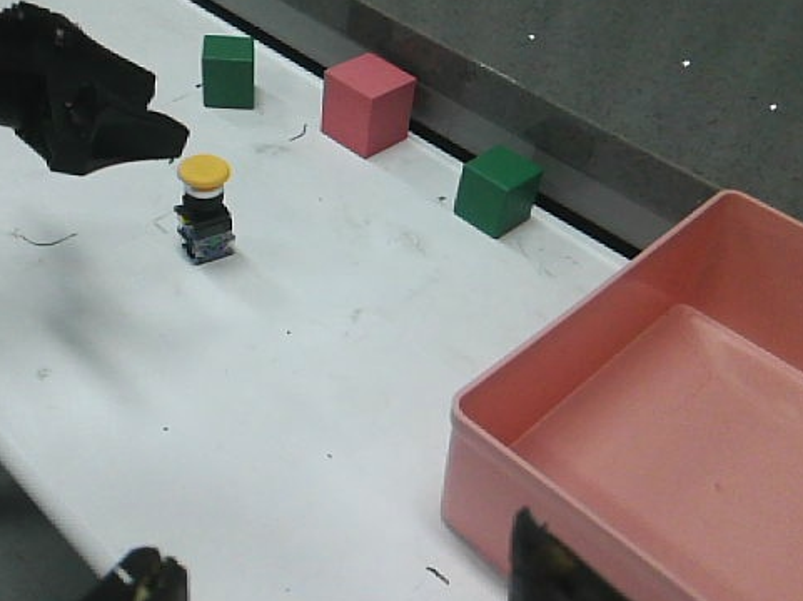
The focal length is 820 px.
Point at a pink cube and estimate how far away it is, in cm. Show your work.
Location: (368, 102)
Edges: (358, 152), (374, 56)
Size in the image = √((374 − 358)² + (152 − 56)²) = 97 px
Real size ≈ 8.6 cm
Depth = focal length × real size ÷ size in the image = 820 × 8.6 ÷ 97 = 72.7 cm
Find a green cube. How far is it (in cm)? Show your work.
Location: (501, 179)
Edges: (478, 227), (514, 154)
Size in the image = √((514 − 478)² + (227 − 154)²) = 81 px
Real size ≈ 6.5 cm
Depth = focal length × real size ÷ size in the image = 820 × 6.5 ÷ 81 = 65.8 cm
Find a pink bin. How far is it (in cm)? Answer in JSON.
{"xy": [678, 428], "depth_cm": 55.8}
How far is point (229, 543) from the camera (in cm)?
48.0
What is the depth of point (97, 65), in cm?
45.6
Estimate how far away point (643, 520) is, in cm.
50.7
